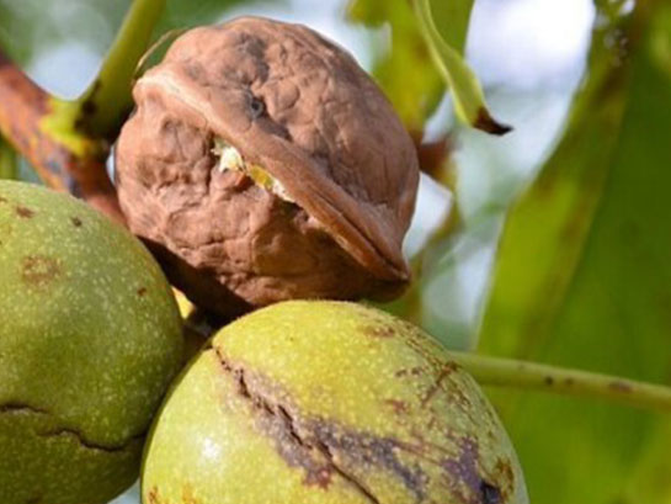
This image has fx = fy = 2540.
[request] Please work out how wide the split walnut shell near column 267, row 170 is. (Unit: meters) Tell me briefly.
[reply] Edge to edge, the split walnut shell near column 267, row 170 spans 0.034 m.
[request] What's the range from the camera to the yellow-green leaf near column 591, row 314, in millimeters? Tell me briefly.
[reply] The yellow-green leaf near column 591, row 314 has a depth from the camera of 408 mm.
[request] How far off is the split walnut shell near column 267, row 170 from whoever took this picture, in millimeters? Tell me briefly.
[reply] The split walnut shell near column 267, row 170 sits 298 mm from the camera.
